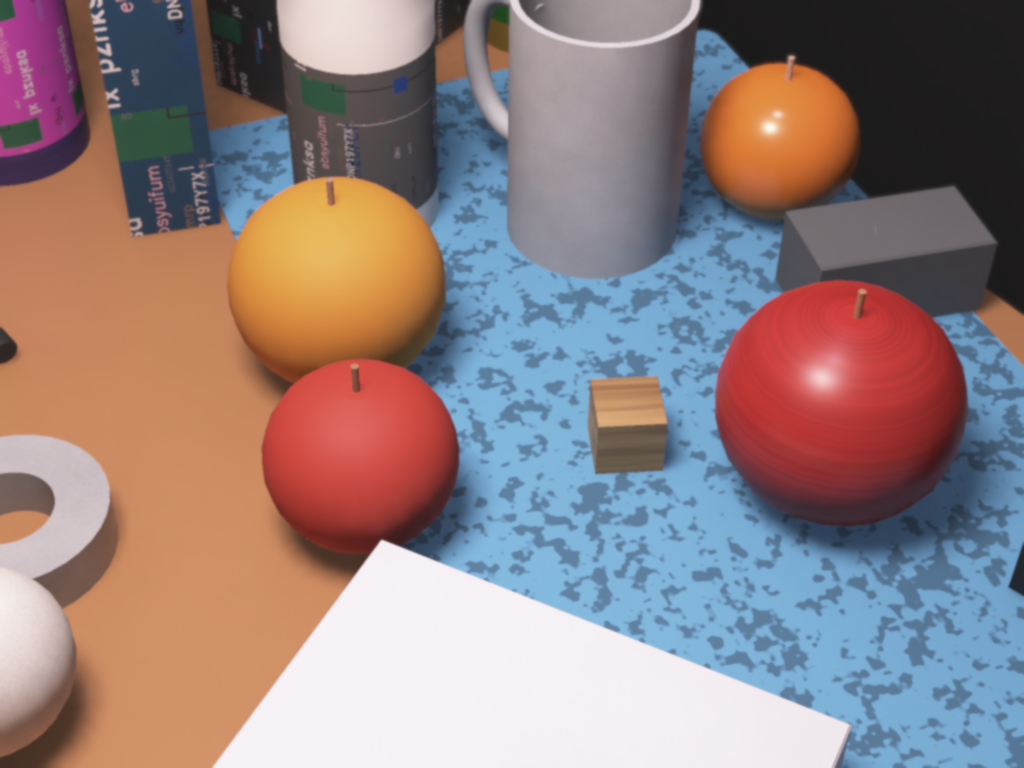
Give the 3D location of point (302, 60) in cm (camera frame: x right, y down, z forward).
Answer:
(-7.8, -12.0, 61.3)

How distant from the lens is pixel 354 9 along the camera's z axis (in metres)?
0.598

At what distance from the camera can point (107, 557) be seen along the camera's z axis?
544mm

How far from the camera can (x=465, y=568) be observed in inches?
21.50

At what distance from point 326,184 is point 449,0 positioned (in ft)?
0.785

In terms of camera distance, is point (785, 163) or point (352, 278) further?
point (785, 163)

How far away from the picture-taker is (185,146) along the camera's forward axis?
65.1 cm

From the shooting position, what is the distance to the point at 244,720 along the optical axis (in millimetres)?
503

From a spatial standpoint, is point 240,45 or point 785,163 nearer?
point 785,163

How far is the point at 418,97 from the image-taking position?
0.630 metres

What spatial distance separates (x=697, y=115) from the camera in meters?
0.741

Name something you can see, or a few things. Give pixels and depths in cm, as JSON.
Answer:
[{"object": "block", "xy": [893, 248], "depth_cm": 61.7}, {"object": "cube", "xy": [627, 425], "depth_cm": 56.3}]

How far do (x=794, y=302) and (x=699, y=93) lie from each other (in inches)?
9.53

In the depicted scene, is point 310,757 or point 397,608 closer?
point 310,757

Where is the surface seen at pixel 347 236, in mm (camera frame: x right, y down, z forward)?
(-56, -50, 562)

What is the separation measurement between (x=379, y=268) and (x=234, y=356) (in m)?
0.090

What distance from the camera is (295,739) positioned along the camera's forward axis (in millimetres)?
466

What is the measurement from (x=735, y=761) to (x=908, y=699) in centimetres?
7.7
